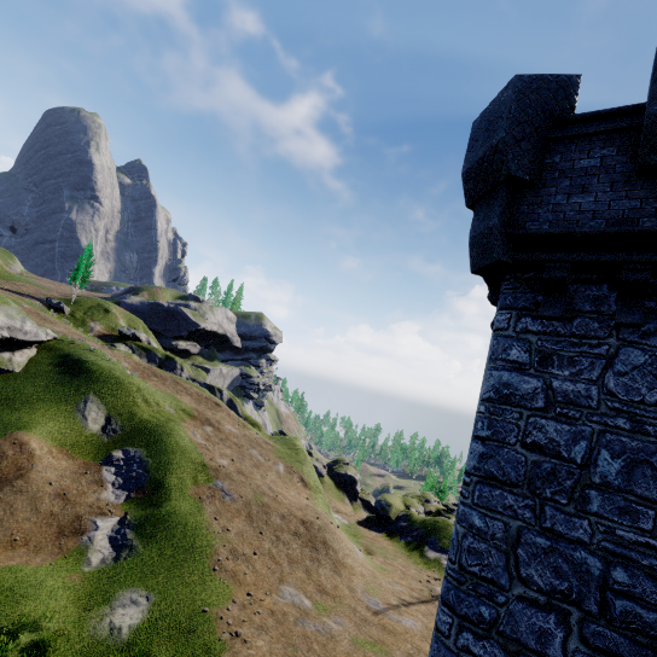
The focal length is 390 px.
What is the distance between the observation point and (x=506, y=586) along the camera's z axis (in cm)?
553

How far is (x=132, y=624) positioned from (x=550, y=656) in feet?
60.1

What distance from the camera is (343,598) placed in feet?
70.6

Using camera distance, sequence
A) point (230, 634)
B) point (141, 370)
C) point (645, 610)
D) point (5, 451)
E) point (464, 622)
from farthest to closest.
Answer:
1. point (141, 370)
2. point (5, 451)
3. point (230, 634)
4. point (464, 622)
5. point (645, 610)

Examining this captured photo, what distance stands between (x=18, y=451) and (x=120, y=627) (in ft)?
48.2

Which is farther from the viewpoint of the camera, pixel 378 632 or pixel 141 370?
pixel 141 370

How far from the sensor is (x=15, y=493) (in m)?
22.2

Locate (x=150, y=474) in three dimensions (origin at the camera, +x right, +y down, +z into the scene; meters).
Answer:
(-12.55, 10.34, 27.25)

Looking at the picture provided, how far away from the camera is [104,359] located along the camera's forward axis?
126 ft

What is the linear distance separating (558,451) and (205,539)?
22.4 metres

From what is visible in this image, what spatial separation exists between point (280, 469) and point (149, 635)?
1931cm

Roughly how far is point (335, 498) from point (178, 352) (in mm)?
42749

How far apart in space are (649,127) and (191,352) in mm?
82016

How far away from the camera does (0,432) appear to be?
25667mm

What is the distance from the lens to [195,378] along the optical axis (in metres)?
57.6

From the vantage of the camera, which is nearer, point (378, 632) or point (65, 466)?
point (378, 632)

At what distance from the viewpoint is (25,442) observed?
84.0 feet

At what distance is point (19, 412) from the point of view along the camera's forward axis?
28289mm

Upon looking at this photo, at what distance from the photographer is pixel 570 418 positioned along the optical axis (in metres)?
5.66

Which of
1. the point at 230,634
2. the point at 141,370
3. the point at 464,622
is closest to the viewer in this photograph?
the point at 464,622

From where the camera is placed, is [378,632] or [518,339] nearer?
[518,339]

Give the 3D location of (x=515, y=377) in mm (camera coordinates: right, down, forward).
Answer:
(3053, 814, 6227)

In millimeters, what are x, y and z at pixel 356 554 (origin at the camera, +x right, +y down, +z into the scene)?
(2051, 16314, 27207)
